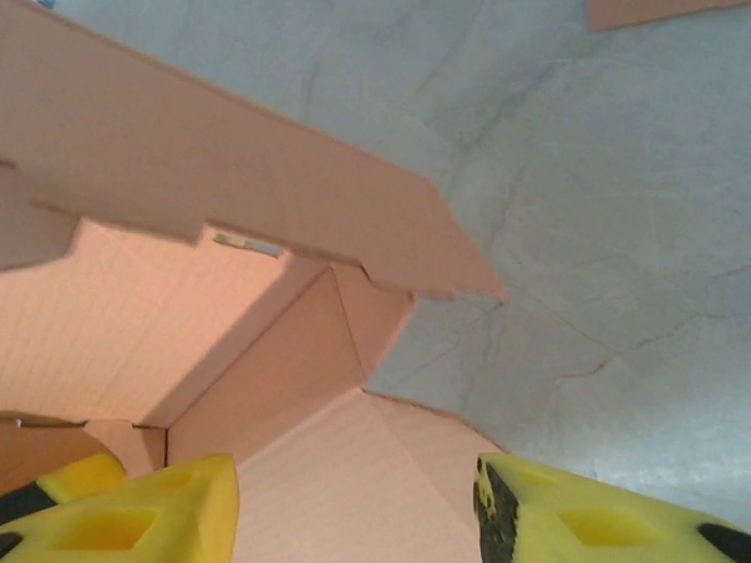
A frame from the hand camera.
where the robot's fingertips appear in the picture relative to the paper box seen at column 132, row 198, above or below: below
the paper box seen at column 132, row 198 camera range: 0.062 m
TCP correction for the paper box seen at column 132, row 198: 0.029 m left; 0.056 m up
